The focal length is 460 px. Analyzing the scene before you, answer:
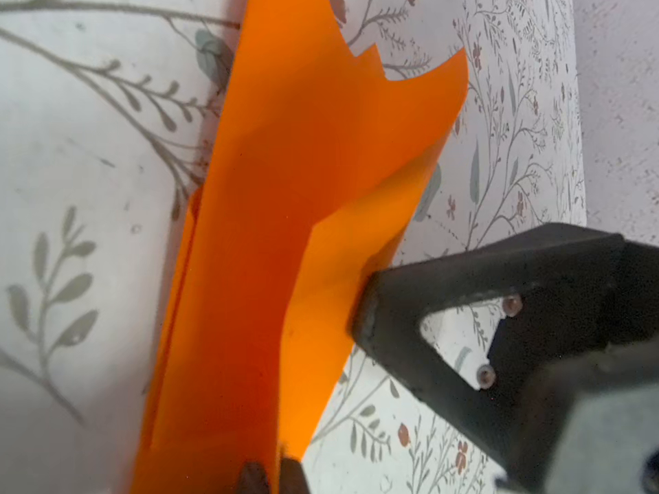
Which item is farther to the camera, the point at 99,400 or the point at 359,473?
the point at 359,473

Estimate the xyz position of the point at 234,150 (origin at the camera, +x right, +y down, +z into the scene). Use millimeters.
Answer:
(-21, -20, 97)

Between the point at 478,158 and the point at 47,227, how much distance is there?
21.8 cm

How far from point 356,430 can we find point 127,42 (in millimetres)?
117

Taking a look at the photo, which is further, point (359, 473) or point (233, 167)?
point (359, 473)

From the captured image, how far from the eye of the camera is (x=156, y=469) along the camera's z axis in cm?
8.3

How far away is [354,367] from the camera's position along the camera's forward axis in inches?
5.62

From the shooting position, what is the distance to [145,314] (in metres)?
0.082

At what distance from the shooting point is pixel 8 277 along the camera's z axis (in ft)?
0.206

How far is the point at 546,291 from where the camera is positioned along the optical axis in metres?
0.134

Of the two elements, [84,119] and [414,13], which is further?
[414,13]

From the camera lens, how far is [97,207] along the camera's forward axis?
74 millimetres

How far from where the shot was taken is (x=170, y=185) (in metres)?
0.086

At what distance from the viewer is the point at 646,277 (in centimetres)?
12.9

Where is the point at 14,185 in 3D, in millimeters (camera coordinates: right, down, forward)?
(-47, -9, 63)

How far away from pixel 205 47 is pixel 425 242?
12.0 cm

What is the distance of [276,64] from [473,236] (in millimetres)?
160
